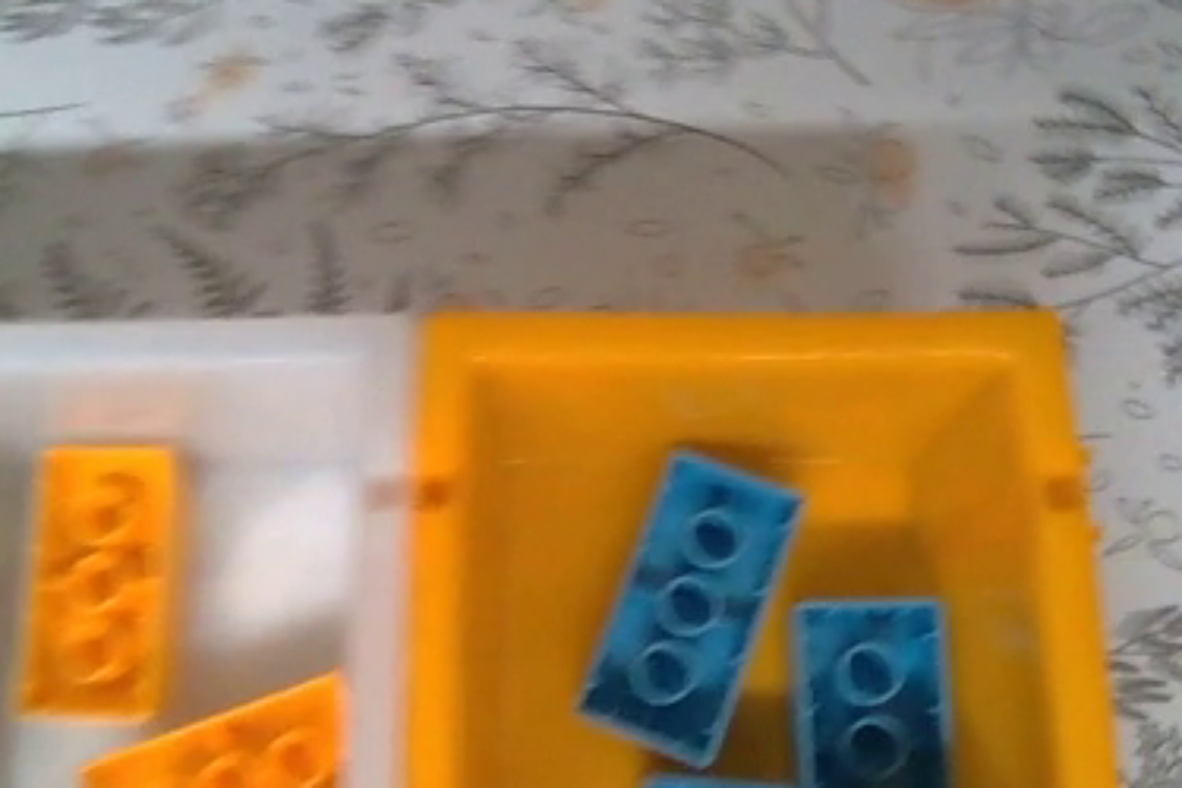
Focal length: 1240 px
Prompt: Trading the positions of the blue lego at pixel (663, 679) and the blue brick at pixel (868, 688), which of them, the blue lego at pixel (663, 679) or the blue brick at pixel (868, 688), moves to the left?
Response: the blue brick

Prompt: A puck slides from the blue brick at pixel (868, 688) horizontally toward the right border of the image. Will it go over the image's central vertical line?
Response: no

